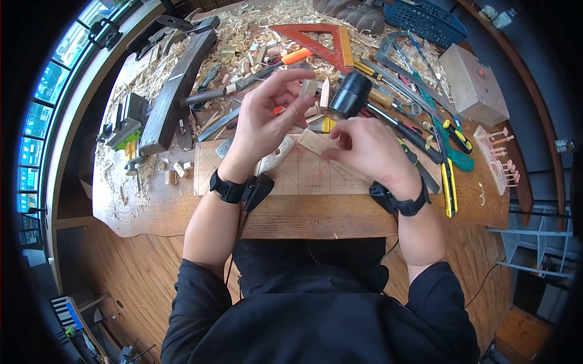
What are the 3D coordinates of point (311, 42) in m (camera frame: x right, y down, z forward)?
(0.020, -0.348, 0.320)

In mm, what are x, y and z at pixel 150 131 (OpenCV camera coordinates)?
(-269, -111, 232)

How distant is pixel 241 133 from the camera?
0.709 ft

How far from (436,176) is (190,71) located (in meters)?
0.587

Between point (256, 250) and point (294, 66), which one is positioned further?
point (256, 250)

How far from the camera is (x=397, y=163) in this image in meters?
0.229

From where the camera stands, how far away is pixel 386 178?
0.238 meters

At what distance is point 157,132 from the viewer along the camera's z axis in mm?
230

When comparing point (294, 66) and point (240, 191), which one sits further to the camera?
point (294, 66)

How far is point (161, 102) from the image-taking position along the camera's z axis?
0.250 metres

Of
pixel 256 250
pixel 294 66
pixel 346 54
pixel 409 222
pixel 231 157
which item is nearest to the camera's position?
pixel 231 157

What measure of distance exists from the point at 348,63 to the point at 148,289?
2232 millimetres

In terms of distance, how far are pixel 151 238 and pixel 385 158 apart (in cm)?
178.1

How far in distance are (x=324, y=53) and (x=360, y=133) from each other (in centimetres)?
24.1

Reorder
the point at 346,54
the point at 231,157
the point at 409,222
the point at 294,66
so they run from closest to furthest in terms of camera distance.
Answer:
1. the point at 231,157
2. the point at 409,222
3. the point at 346,54
4. the point at 294,66

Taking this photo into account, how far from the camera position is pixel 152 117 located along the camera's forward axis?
9.50 inches

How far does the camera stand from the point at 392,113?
1.146ft

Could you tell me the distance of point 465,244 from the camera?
1144 millimetres

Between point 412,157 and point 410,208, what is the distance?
128 mm

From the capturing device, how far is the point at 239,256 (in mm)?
564

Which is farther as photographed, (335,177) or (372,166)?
(335,177)

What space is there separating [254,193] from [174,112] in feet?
0.722

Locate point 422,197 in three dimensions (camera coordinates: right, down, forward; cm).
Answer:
(18.1, 0.4, 23.9)
